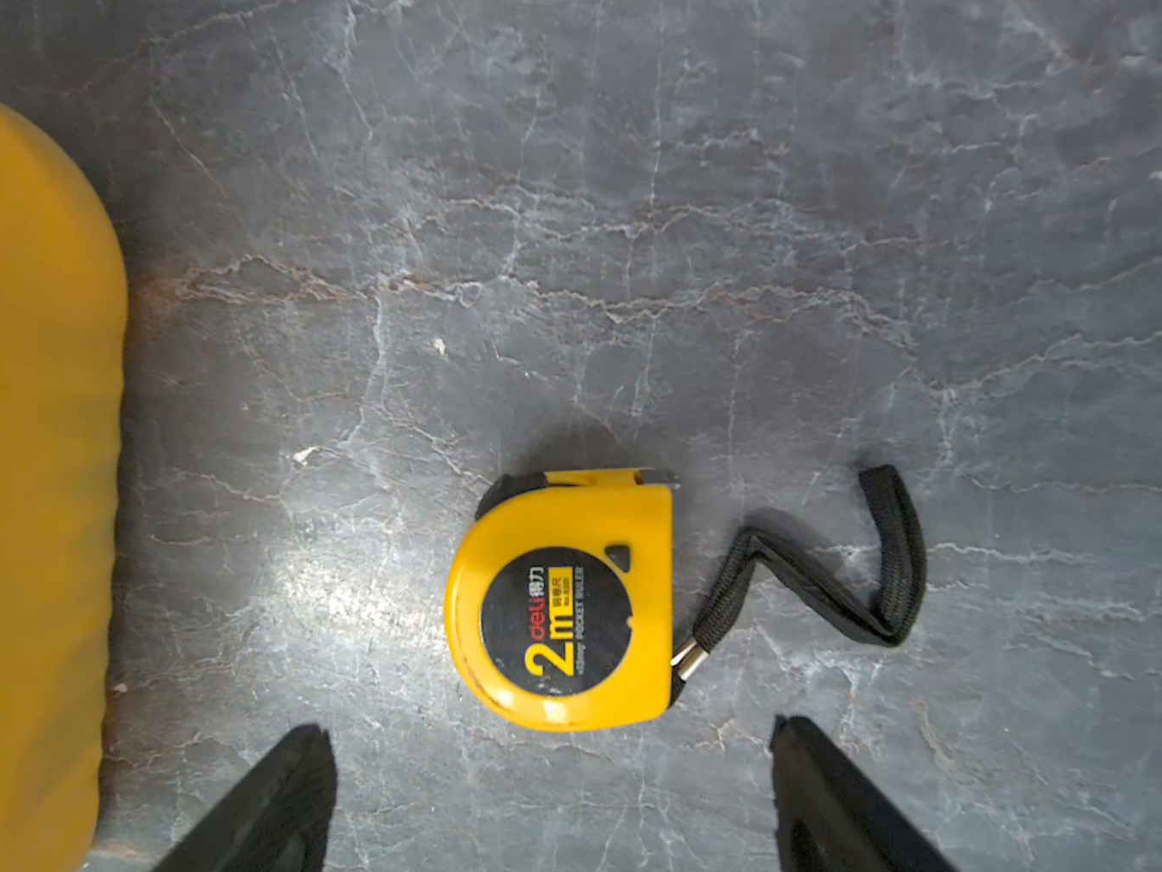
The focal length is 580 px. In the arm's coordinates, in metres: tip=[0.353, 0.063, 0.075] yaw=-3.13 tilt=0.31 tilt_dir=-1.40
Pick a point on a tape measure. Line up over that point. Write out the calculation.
Tape measure: at (561, 571)
Spot straight below the gripper: (559, 646)
Gap right in the picture: about 0.000 m
Gap up in the picture: about 0.018 m
Picture right, in the arm's axes = (cos(yaw), sin(yaw)) = (cos(-3.13), sin(-3.13)) = (-1.000, -0.012)
Picture up, in the arm's axes = (-sin(yaw), cos(yaw)) = (0.012, -1.000)
Move = gap right * picture right + gap up * picture up = 0.000 * (-1.000, -0.012) + 0.018 * (0.012, -1.000) = (0.000, -0.018) m
New position = tip + move = (0.353, 0.063) + (0.000, -0.018) = (0.353, 0.045) m
Distance to move = sqrt(0.000^2 + (-0.018)^2) = 0.018 m
Already lined up (within 0.02 m)? 0.018 < 0.02, so yes
